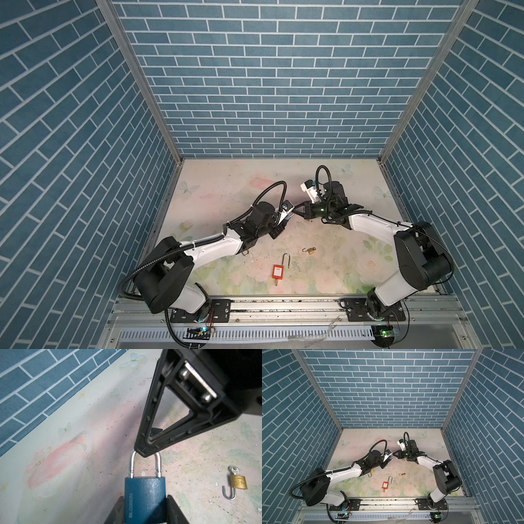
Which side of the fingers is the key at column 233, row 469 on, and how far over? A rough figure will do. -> Estimate: 17 cm to the right.
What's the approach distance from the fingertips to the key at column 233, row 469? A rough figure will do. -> That'd be 9 cm.
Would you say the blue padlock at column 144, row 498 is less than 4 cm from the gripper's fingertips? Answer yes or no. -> yes
